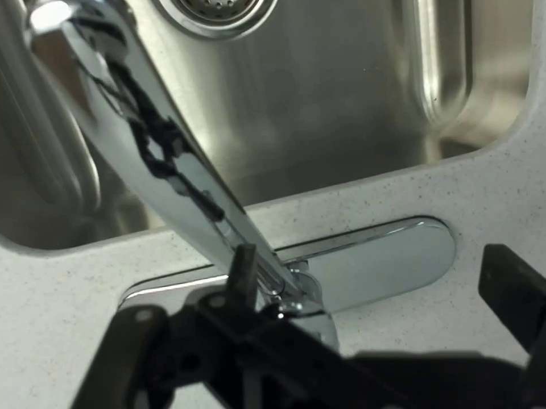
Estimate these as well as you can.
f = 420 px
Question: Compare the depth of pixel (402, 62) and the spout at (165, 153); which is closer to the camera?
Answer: spout at (165, 153)

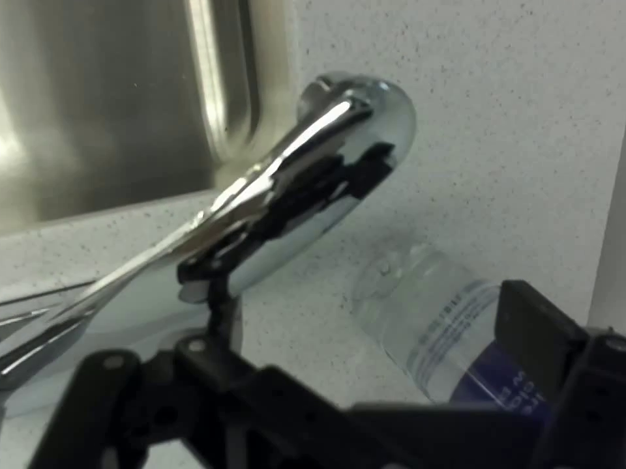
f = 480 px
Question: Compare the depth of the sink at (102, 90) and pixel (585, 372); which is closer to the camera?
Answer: pixel (585, 372)

